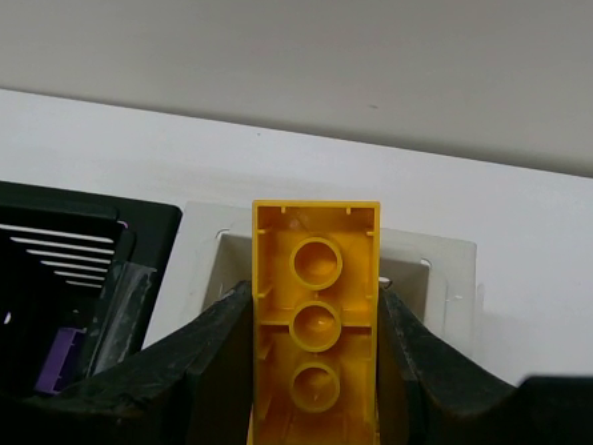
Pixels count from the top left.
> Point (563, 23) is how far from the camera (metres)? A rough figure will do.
0.24 m
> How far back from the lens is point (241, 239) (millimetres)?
190 mm
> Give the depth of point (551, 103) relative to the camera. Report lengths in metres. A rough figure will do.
0.29 m
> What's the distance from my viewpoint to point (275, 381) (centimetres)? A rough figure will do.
13 cm
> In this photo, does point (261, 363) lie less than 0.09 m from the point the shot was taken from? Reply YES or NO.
NO
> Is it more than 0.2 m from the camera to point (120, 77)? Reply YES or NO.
YES
